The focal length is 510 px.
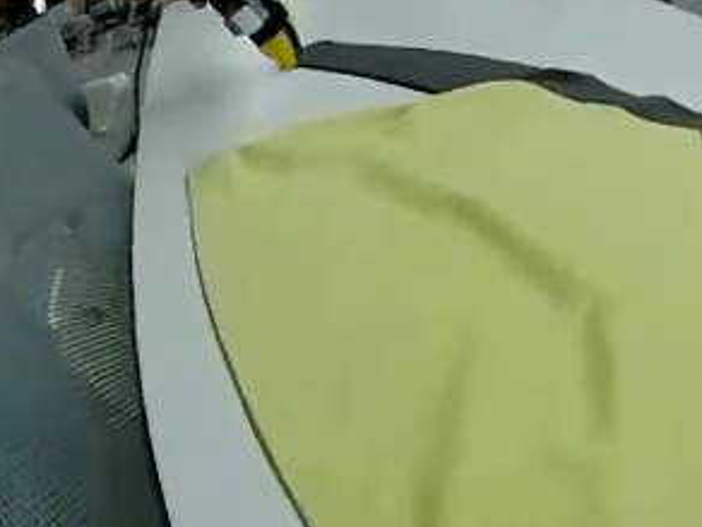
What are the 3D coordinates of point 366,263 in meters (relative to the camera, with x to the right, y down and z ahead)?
(0.007, 0.000, 0.242)

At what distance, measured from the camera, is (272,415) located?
18.7 centimetres

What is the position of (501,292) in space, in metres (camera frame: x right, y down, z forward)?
(0.065, 0.012, 0.213)

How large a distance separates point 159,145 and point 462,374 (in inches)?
14.30

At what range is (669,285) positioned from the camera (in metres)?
0.199

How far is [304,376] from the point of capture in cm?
19.8

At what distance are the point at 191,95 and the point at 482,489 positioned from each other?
514 mm

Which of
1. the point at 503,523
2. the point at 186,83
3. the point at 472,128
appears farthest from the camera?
the point at 186,83

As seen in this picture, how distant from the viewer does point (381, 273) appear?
23.6 cm

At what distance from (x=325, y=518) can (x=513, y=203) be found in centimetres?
18.0

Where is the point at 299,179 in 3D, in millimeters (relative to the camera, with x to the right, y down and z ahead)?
(-34, -53, 314)

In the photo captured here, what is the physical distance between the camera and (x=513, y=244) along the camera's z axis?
0.769 ft

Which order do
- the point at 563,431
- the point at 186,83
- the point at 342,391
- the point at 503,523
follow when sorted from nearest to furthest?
the point at 503,523 < the point at 563,431 < the point at 342,391 < the point at 186,83

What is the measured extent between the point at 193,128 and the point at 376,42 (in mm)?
255

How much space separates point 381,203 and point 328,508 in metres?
0.169

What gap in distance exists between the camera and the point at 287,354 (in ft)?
0.685

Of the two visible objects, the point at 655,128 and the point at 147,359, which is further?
the point at 655,128

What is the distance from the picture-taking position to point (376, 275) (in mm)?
235

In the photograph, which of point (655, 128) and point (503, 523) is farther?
point (655, 128)

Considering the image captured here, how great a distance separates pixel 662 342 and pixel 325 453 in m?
0.139

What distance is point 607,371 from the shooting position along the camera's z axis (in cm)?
17.1

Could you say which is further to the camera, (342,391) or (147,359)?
(147,359)

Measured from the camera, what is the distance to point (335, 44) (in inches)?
22.93
